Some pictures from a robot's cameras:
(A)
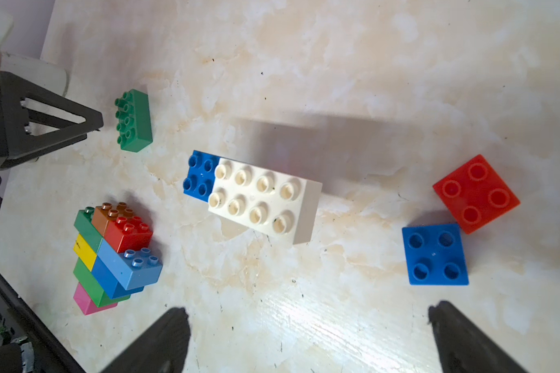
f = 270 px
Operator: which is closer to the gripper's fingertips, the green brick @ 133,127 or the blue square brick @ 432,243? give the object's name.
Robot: the blue square brick
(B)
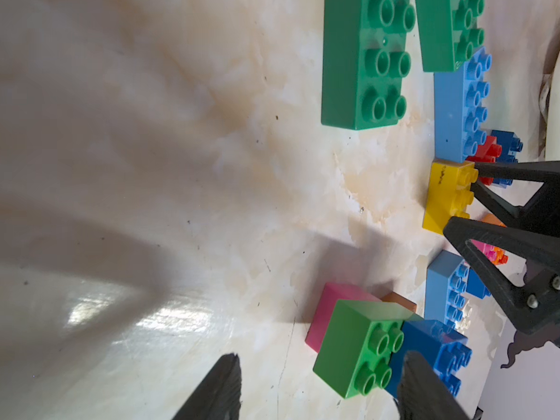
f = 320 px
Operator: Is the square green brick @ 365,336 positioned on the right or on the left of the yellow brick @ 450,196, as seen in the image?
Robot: left
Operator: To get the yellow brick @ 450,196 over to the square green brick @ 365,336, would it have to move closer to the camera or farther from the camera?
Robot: closer
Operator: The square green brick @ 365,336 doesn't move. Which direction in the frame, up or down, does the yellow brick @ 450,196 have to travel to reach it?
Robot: down
